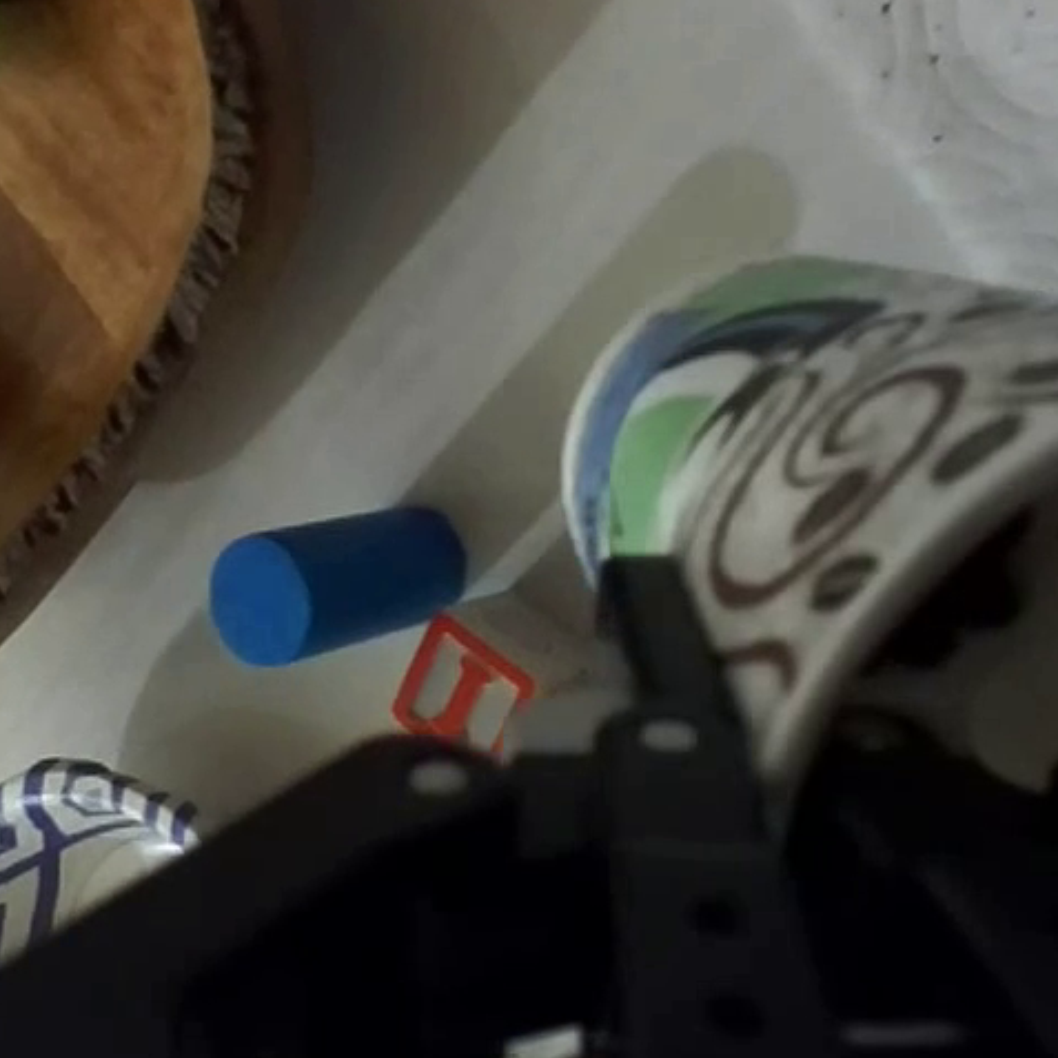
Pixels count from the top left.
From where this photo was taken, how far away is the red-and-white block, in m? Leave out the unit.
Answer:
0.357
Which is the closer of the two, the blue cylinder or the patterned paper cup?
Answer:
patterned paper cup
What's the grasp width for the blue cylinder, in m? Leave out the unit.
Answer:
0.028
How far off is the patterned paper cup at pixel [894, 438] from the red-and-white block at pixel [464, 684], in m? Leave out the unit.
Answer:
0.225
